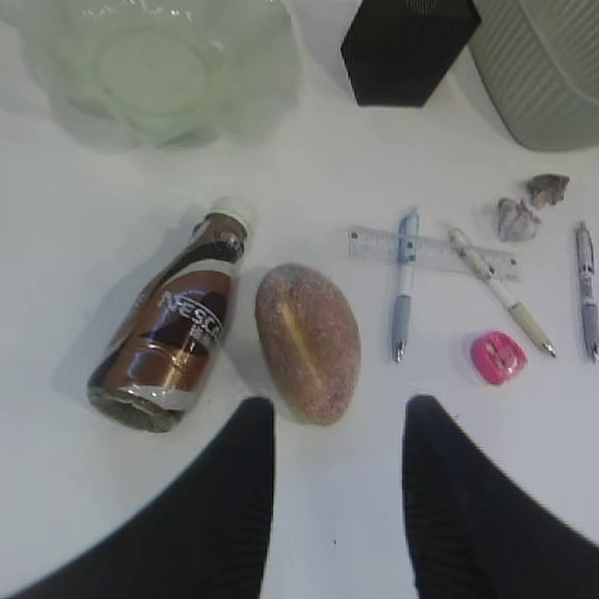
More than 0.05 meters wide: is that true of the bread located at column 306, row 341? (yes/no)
Yes

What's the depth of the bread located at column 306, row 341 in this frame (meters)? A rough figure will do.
About 0.38 meters

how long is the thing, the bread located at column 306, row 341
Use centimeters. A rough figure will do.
About 11 centimeters

